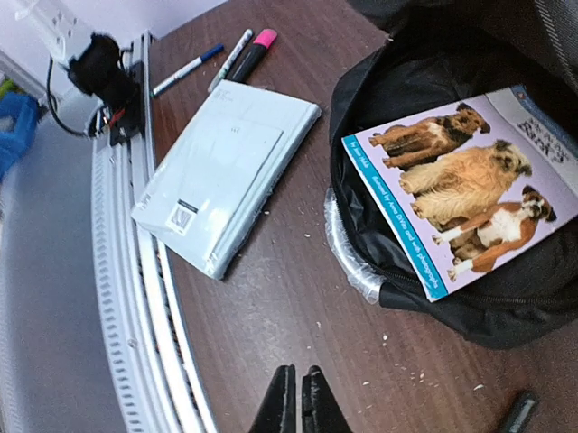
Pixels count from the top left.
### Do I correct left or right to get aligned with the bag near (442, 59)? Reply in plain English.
To line up with the bag near (442, 59), the gripper must shift right.

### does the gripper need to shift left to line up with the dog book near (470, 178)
No.

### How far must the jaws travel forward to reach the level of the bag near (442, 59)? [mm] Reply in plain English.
For the fingertips to be even with the bag near (442, 59), the arm must advance 238 mm.

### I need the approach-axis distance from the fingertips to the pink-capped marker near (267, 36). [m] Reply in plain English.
Depth-wise, along the approach, the pink-capped marker near (267, 36) lies in front of the fingers by 0.408 m.

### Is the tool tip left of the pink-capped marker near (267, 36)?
No.

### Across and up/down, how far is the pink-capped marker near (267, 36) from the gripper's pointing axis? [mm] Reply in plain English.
The sideways and vertical offset from the gripper's axis to the pink-capped marker near (267, 36) is 41 mm left and 167 mm up.

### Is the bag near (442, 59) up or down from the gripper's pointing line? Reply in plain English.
To aim directly at the bag near (442, 59), the end effector must shift, in its own frame, up.

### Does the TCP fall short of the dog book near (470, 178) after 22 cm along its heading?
No.

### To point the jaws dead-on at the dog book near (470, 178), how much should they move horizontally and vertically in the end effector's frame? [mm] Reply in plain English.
To center the dog book near (470, 178) on the tool axis, the gripper moves 134 mm right and 29 mm up.

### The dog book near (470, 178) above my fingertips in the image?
Yes.

